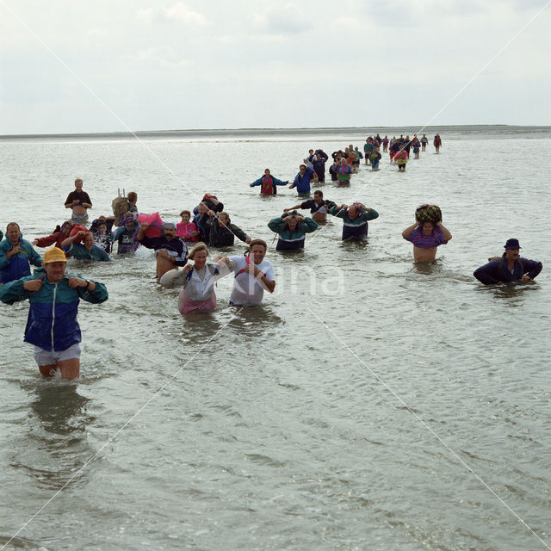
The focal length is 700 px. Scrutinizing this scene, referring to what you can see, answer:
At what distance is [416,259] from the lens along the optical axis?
14641 millimetres

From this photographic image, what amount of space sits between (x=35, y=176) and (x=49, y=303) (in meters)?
38.3

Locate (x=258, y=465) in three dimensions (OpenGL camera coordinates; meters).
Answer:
(-0.14, -1.62, -5.99)

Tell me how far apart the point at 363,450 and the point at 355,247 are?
10.7 metres

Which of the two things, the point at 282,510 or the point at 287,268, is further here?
the point at 287,268

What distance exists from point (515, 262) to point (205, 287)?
555 centimetres

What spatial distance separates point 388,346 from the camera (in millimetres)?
9211

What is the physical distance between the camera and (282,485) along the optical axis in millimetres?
5652

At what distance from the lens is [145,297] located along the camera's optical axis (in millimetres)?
12031

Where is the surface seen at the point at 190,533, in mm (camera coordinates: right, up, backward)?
(-606, -1842, -5020)

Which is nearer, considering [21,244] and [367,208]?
[21,244]

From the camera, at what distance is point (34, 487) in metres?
5.60

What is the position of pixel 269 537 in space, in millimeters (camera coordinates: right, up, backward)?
(-40, -1857, -4977)

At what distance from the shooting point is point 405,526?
508cm

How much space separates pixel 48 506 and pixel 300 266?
9.79 meters

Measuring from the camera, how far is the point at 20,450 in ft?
20.5

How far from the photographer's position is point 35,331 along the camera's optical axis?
285 inches

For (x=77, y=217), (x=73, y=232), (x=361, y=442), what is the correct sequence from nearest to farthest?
(x=361, y=442)
(x=73, y=232)
(x=77, y=217)

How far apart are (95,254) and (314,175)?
1880cm

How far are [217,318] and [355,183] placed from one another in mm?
24739

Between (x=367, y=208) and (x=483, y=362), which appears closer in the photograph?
(x=483, y=362)

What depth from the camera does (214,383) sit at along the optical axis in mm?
7922

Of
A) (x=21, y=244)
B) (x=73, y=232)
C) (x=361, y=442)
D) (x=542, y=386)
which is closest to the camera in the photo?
(x=361, y=442)
